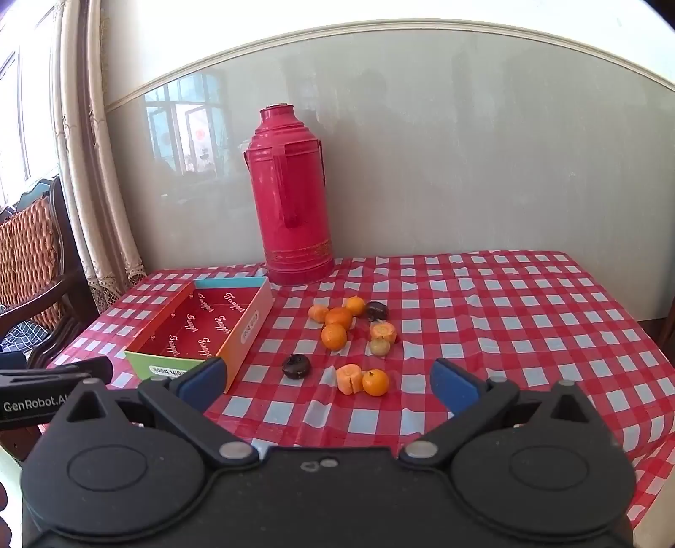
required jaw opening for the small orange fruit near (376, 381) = 1.2 inches
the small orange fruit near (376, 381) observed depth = 13.5 inches
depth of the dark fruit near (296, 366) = 15.6 inches
